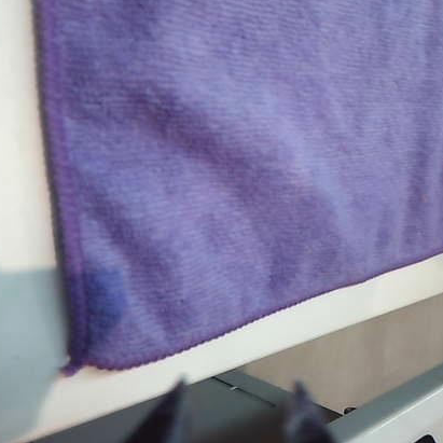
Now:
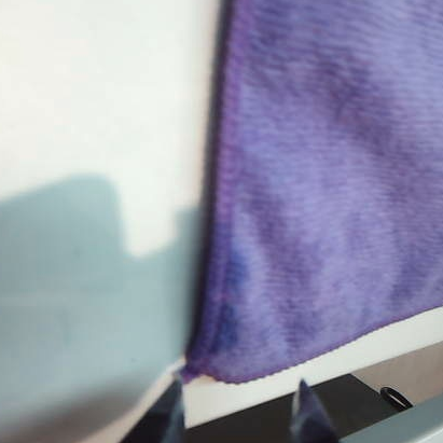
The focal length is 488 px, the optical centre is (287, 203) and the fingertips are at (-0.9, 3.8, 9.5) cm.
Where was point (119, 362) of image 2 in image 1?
[3, 359]
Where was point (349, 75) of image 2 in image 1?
[159, 101]
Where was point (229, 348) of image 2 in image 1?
[101, 336]
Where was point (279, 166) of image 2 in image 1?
[115, 178]
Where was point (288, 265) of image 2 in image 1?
[145, 260]
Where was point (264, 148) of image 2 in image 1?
[98, 165]
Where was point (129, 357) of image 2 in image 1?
[12, 354]
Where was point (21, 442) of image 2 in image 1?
out of view
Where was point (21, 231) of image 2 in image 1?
out of view
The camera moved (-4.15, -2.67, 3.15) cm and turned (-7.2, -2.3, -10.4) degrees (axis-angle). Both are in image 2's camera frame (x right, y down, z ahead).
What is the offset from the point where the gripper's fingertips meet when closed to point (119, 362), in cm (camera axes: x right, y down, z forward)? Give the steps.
Same point in image 1: (3, 359)
Lens distortion: small
With the camera's turn undone = (3, 359) rotated by (7.2, 2.3, 10.4) degrees = (18, 242)
Parallax in y = 242 - 362 = -120 px
Pixels from centre = 242 - 203 = 39 px
Depth = (focal length * move down - pixels from centre * move ahead) / parallax = (488 * (-2.67) - 39 * 3.15) / (-120) = (-1302.96 - 122.85) / (-120) = -1425.81 / (-120) = 11.9 cm
Right of the camera = (x - centre x) * depth / focal length = (119 - 287) * 11.9 / 488 = -4.1 cm
Down from the camera = (y - centre y) * depth / focal length = (362 - 203) * 11.9 / 488 = 3.9 cm
Offset = (right, down, depth) - fingertips = (-4.1, 3.9, 11.9) - (-0.9, 3.8, 9.5) = (-3.2, 0.1, 2.4) cm
Between the fingers? no
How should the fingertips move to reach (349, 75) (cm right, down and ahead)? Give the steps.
Same point in image 1: (159, 101)
Lens distortion: small
With the camera's turn undone = (159, 101) rotated by (7.2, 2.3, 10.4) degrees = (202, 16)
Parallax in x = 202 - 349 = -147 px
Pixels from centre = 202 - 287 = -85 px
Depth = (focal length * move right - pixels from centre * move ahead) / parallax = (488 * (-4.15) - (-85) * 3.15) / (-147) = (-2025.2 - (-267.75)) / (-147) = -1757.45 / (-147) = 12.0 cm
Right of the camera = (x - centre x) * depth / focal length = (349 - 287) * 12.0 / 488 = 1.5 cm
Down from the camera = (y - centre y) * depth / focal length = (75 - 203) * 12.0 / 488 = -3.1 cm
Offset = (right, down, depth) - fingertips = (1.5, -3.1, 12.0) - (-0.9, 3.8, 9.5) = (2.4, -6.9, 2.5) cm
Between the fingers? no
